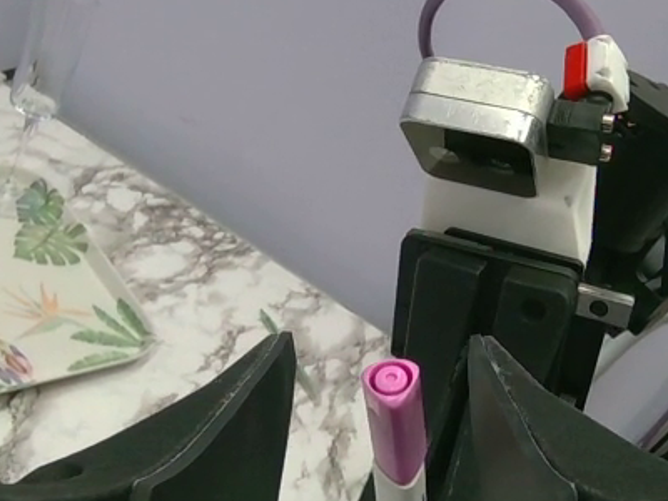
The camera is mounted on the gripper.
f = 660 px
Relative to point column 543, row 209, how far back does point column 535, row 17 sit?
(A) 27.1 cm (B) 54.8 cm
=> B
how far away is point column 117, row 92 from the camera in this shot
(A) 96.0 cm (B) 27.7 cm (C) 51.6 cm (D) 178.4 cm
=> A
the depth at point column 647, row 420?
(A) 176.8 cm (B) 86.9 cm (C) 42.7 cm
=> B
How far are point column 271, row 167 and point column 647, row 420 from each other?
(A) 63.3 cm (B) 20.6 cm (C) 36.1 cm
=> A
